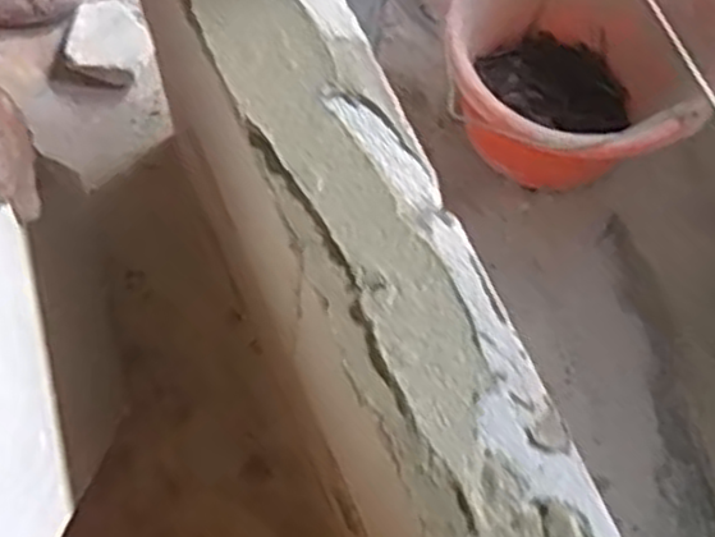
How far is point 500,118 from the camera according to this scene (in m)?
0.711

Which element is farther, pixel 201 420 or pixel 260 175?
pixel 201 420

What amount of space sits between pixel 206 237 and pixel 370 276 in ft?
1.542

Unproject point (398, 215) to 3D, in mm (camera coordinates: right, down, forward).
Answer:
(18, -23, 405)

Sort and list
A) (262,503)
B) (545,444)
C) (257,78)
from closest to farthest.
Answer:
1. (545,444)
2. (257,78)
3. (262,503)

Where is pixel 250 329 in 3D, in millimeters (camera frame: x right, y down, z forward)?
(-95, 54, 812)

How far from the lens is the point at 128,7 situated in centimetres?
90.0

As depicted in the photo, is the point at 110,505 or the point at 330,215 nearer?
the point at 330,215

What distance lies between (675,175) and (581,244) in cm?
12.5

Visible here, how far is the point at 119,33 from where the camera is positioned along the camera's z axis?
0.867 m

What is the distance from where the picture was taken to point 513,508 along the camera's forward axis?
36.9 cm

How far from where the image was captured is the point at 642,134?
0.709 m

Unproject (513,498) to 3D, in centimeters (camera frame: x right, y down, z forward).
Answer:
(6.3, 9.2, 37.1)

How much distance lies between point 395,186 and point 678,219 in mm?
541

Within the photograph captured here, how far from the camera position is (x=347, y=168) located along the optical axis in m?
0.411

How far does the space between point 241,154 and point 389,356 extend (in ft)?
0.408

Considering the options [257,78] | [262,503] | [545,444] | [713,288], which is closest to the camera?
[545,444]

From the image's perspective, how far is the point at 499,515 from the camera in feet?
1.208

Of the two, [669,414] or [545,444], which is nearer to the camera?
[545,444]

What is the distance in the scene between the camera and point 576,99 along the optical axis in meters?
0.880

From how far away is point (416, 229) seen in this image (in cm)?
40.4

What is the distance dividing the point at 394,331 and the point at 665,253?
1.799 ft

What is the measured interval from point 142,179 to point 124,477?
0.900 feet
